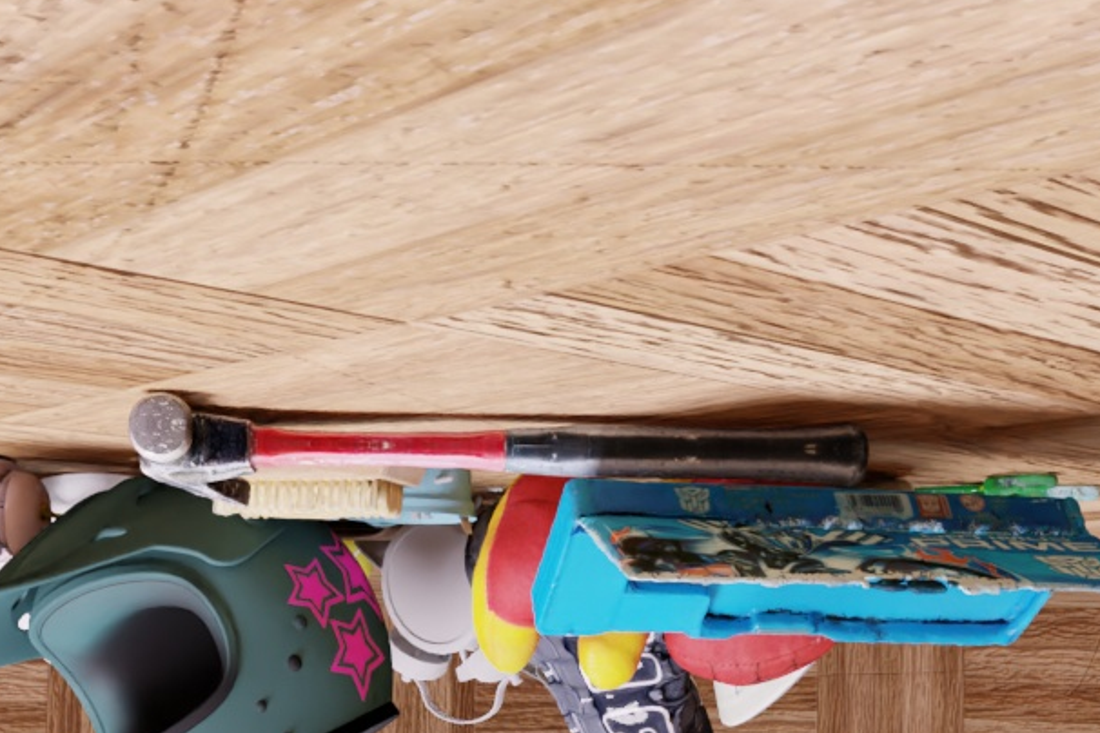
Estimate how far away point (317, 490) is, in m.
0.856
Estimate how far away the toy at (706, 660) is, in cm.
88.8
